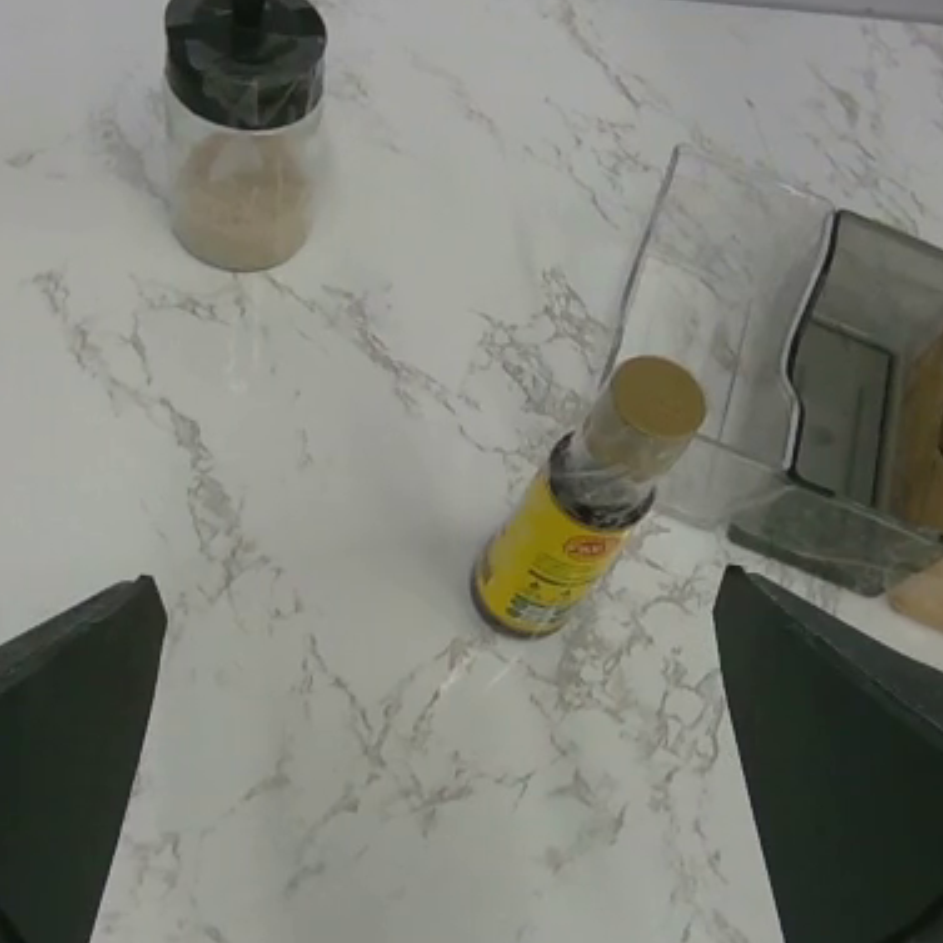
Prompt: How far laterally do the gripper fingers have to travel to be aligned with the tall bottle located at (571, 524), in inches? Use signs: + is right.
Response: +1.7

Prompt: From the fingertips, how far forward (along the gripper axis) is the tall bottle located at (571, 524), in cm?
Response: 10.7

